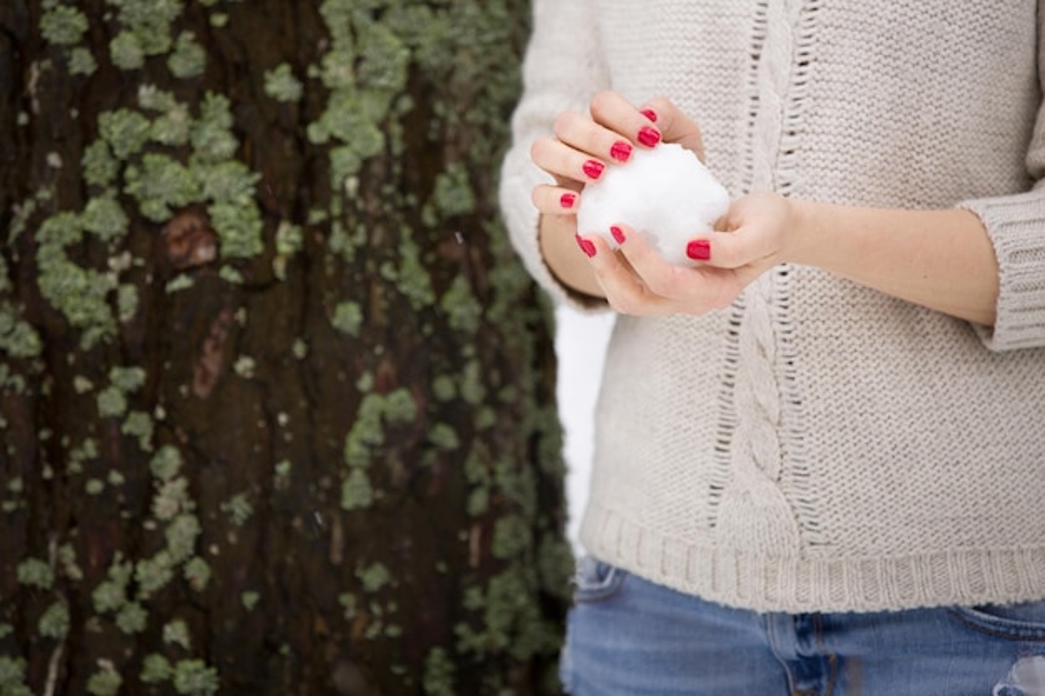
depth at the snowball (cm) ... 94.0
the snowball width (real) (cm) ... 8.5
